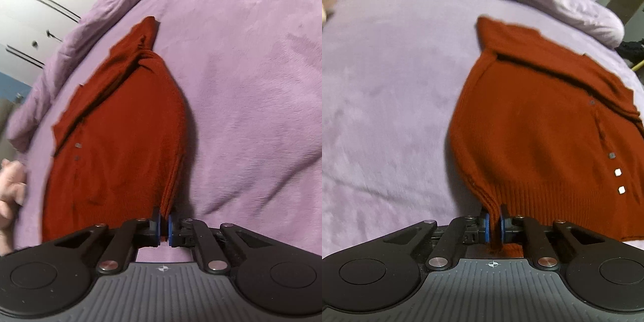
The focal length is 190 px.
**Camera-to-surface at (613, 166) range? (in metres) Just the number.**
0.225

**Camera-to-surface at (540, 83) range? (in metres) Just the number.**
0.261

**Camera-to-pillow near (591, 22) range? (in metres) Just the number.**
0.618

